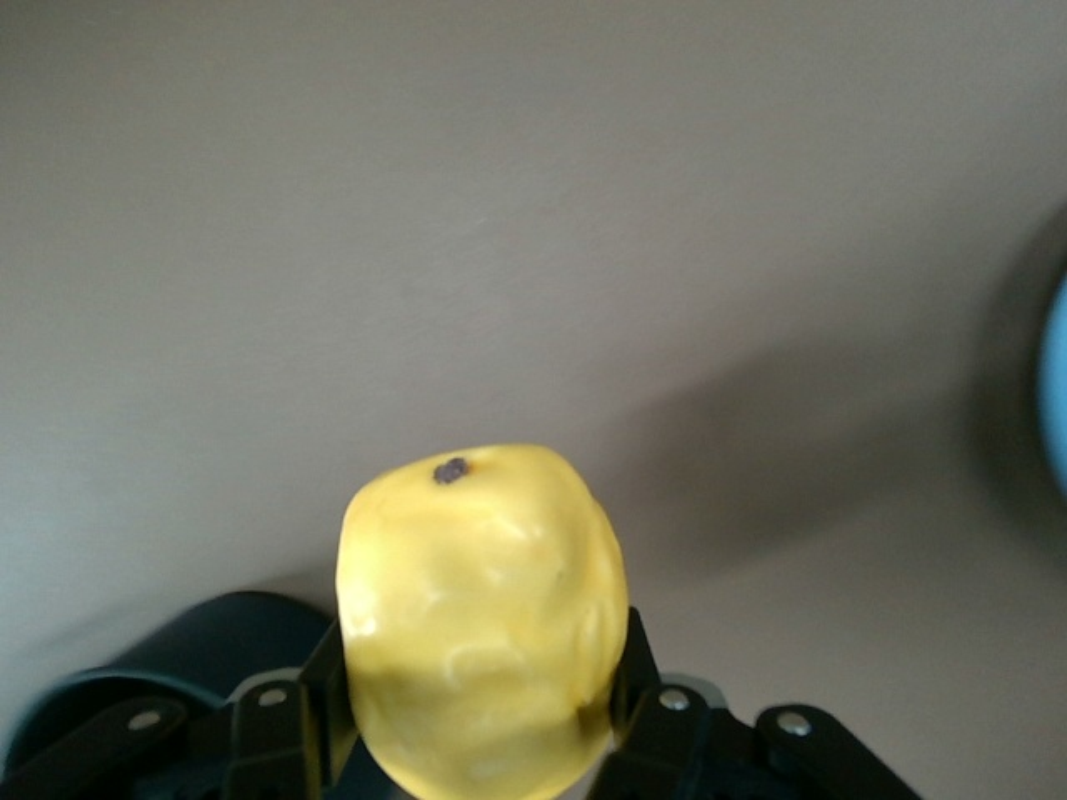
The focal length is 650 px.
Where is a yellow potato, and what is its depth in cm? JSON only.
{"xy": [484, 600], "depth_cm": 11.2}
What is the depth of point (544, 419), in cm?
29.9
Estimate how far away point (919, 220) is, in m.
0.256
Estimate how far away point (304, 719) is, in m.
0.111
